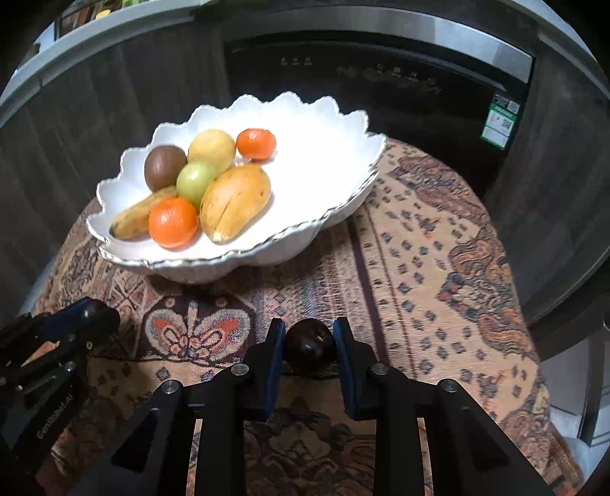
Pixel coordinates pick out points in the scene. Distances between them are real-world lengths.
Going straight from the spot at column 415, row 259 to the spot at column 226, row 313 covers 6.0 inches.
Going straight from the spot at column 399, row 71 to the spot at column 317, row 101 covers 6.3 inches.
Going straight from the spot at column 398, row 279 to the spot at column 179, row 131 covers 12.4 inches.
